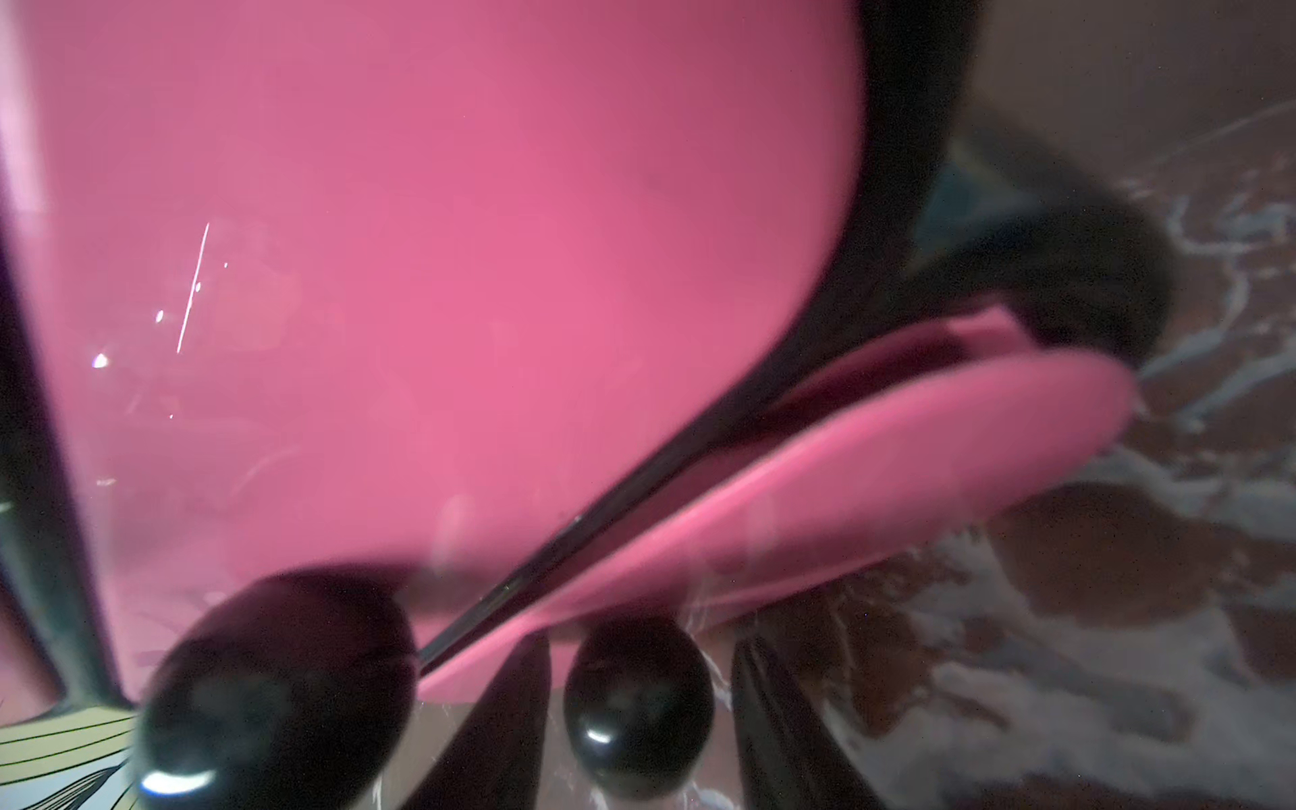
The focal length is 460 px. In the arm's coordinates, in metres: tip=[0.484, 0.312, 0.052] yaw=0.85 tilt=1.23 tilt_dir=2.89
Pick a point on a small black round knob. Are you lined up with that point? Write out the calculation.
Small black round knob: at (636, 701)
Spot straight below the gripper: (639, 658)
Error right in the image ≈ 0.012 m
Error up in the image ≈ -0.006 m
Image right, in the arm's axes = (cos(yaw), sin(yaw)) = (cos(0.85), sin(0.85)) = (0.660, 0.751)
Image up, in the arm's axes = (-sin(yaw), cos(yaw)) = (-0.751, 0.660)
Move = error right × image right + error up × image up = 0.012 × (0.660, 0.751) + (-0.006) × (-0.751, 0.660) = (0.012, 0.005) m
Target = tip + move = (0.484, 0.312) + (0.012, 0.005) = (0.496, 0.317) m
Distance to move = √(0.012² + 0.005²) = 0.013 m
Lined up (within 0.02 m)? 0.013 < 0.02, so yes
